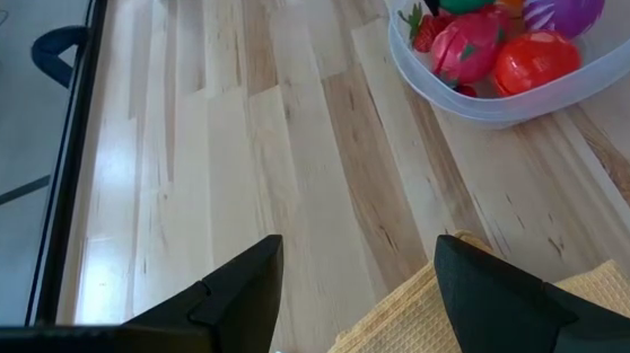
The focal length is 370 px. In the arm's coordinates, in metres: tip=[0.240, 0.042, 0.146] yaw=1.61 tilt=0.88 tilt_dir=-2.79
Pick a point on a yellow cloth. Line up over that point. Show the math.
Yellow cloth: pixel (396, 352)
Going straight down, the gripper lands at: (426, 313)
Gap right in the picture: about -0.020 m
Gap up in the picture: about -0.020 m
Picture right, in the arm's axes = (cos(yaw), sin(yaw)) = (cos(1.61), sin(1.61)) = (-0.039, 0.999)
Picture up, in the arm's axes = (-sin(yaw), cos(yaw)) = (-0.999, -0.039)
Move = gap right * picture right + gap up * picture up = -0.020 * (-0.039, 0.999) + (-0.020) * (-0.999, -0.039) = (0.021, -0.019) m
Target = tip + move = (0.240, 0.042) + (0.021, -0.019) = (0.261, 0.023) m
Distance to move = sqrt(0.021^2 + (-0.019)^2) = 0.028 m
Lined up before moving (within 0.02 m)? 0.028 >= 0.02, so no
